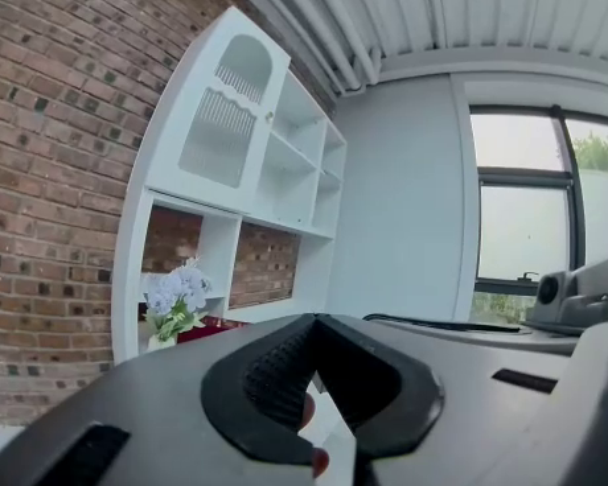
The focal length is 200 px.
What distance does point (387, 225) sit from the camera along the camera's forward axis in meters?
1.261

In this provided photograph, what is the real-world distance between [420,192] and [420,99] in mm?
797

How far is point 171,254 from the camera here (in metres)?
0.707

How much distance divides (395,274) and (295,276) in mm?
648

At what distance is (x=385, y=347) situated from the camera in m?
0.074

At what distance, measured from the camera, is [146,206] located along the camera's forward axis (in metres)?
0.376

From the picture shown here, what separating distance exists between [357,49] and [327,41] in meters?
0.209

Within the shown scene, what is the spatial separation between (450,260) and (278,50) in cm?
140.3

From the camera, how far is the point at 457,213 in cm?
104.7

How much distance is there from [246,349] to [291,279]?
1314 mm

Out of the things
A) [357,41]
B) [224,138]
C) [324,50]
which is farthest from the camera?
[324,50]

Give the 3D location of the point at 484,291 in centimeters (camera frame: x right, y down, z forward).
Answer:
(126.9, 37.9, 111.7)

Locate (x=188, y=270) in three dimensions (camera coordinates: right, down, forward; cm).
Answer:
(-22.5, 5.6, 36.2)

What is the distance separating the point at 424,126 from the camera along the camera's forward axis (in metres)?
1.167

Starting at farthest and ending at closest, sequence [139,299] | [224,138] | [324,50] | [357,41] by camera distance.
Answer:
1. [324,50]
2. [357,41]
3. [224,138]
4. [139,299]

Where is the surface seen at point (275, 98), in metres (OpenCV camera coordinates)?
(-0.106, -0.513, 0.598)

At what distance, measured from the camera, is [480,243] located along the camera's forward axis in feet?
3.800

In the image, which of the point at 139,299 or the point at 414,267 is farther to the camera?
the point at 414,267

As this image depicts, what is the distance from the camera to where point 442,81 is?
1090 millimetres

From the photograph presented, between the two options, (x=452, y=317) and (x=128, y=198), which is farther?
(x=452, y=317)

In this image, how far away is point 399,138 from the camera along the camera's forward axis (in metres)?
1.256

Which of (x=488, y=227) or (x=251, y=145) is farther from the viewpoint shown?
(x=488, y=227)

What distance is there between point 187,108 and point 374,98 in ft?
5.285
